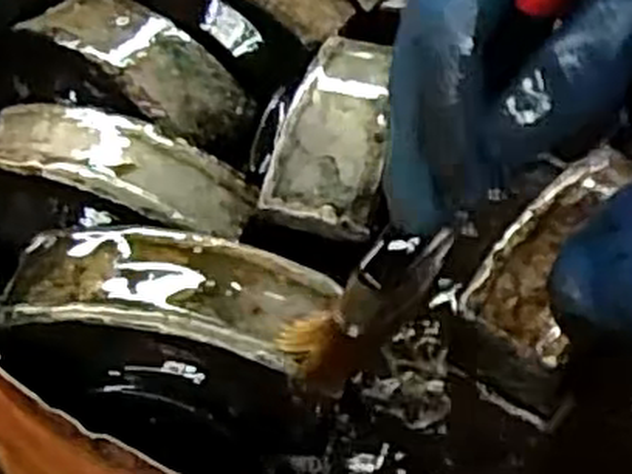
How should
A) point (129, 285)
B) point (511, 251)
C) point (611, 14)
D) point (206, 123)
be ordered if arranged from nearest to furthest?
1. point (611, 14)
2. point (129, 285)
3. point (511, 251)
4. point (206, 123)

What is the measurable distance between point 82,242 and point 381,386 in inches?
6.54

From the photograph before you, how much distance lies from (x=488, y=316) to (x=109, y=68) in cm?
25.5

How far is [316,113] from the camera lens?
49.9 centimetres

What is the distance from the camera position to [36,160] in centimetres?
46.0

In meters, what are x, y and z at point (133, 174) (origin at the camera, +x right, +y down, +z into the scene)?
(-0.093, -0.032, 0.458)

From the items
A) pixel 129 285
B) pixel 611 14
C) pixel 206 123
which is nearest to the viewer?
pixel 611 14

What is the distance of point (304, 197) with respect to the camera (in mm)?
475

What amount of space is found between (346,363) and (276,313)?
0.041 metres

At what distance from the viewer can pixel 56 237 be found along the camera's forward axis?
0.431 meters

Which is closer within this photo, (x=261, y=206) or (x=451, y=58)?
(x=451, y=58)

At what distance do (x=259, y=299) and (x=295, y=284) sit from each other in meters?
0.024

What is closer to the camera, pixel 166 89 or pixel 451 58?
pixel 451 58

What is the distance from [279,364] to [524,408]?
13.5 centimetres

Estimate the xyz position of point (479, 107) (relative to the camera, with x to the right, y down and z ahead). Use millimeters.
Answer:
(52, -41, 288)

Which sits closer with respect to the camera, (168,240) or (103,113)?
(168,240)

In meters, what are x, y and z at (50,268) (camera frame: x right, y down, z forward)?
(-0.123, 0.015, 0.416)

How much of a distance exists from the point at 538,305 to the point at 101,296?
20.2cm

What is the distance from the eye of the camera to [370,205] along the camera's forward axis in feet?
1.543

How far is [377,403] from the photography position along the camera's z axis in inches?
18.04

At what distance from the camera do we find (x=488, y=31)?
0.282m

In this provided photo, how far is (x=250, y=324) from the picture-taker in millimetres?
394

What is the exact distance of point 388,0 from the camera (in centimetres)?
60.8
